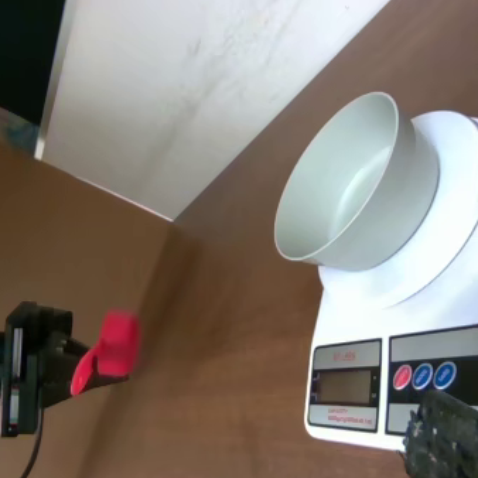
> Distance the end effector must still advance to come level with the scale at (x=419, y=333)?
About 143 millimetres.
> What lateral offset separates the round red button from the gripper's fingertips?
117 millimetres to the right.
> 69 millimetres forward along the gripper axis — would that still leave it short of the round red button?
Yes.
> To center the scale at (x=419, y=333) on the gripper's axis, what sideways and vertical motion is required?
125 millimetres to the right, 83 millimetres down.
